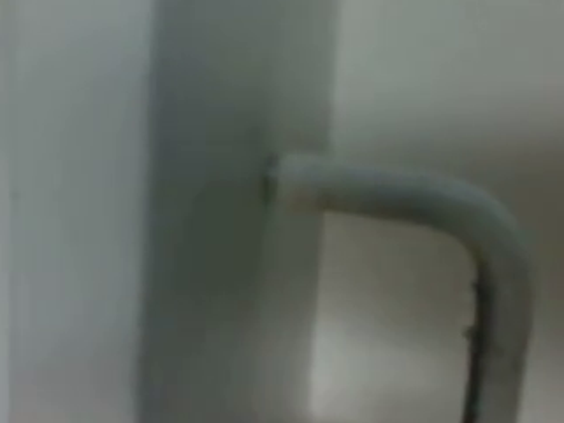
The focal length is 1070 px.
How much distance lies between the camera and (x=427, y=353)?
153 millimetres

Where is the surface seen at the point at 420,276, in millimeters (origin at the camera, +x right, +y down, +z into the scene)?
(20, 9, 152)

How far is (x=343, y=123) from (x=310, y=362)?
0.036 metres

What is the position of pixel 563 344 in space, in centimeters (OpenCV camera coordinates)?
(3.8, 1.8, 14.7)

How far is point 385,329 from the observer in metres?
0.155

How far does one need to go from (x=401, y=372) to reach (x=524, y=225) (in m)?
0.028

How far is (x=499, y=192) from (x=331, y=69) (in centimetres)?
2.9

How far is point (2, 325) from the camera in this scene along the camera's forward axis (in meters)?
0.178

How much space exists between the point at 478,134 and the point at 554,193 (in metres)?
0.013

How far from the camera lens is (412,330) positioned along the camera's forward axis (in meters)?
0.153

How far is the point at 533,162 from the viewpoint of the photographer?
14.4 cm

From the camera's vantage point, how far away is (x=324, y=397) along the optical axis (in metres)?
0.160

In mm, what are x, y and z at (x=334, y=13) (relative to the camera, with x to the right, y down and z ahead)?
(7, -27, 149)

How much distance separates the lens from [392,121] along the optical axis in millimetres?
150

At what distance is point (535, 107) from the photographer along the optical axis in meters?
0.142

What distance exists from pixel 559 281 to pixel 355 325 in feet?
0.097

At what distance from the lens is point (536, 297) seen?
14.7 cm
